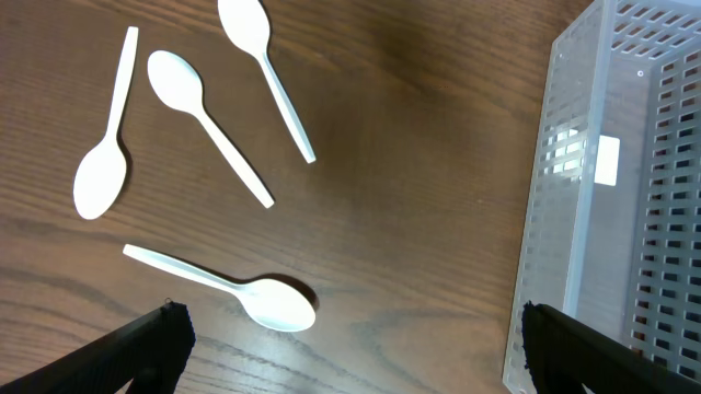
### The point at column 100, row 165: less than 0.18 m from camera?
nope

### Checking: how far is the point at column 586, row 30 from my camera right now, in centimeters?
26

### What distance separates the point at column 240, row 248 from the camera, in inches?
12

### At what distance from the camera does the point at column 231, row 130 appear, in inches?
12

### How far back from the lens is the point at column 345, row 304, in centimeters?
30

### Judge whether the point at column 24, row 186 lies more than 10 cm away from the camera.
yep

